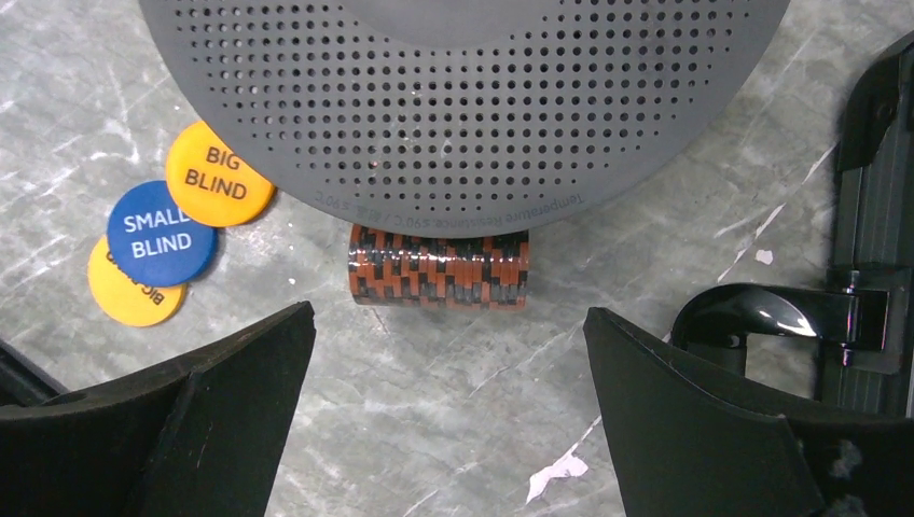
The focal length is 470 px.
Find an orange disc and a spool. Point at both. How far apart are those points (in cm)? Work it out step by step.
Orange disc: pixel (216, 175), depth ≈ 20.7 cm
Spool: pixel (464, 97), depth ≈ 13.7 cm
Offset across the image ≈ 11.1 cm
Depth offset = 20.7 - 13.7 = 7.0 cm
Total distance = √(offset across the image² + depth offset²) = √(11.1² + 7.0²) = 13.1 cm
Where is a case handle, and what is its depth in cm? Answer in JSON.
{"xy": [755, 312], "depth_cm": 17.5}
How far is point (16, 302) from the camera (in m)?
0.230
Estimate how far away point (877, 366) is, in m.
0.155
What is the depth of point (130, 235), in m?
0.211
